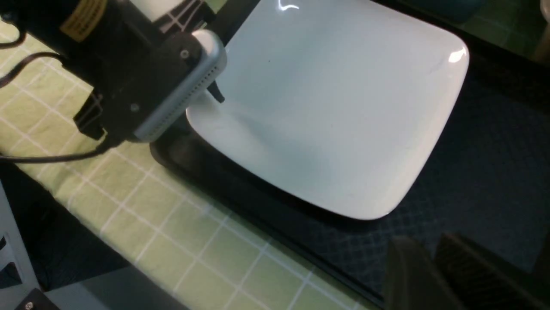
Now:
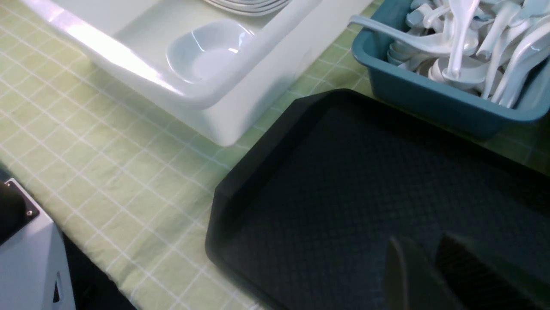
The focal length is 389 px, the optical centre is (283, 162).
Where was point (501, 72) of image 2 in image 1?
out of view
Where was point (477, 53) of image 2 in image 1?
out of view
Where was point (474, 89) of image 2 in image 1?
out of view
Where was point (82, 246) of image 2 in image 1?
[7, 152]
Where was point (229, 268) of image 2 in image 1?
[179, 169]
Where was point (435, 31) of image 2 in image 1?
out of view
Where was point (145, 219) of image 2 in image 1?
hidden
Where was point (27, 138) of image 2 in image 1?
out of view
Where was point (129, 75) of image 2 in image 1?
out of view
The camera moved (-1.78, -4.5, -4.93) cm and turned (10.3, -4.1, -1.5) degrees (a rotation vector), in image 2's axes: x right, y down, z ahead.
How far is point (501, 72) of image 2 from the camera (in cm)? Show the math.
In image 1: out of view, so can't triangulate
Depth ≈ 48.7 cm
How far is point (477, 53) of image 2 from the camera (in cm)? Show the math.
In image 1: out of view, so can't triangulate
Depth ≈ 48.0 cm
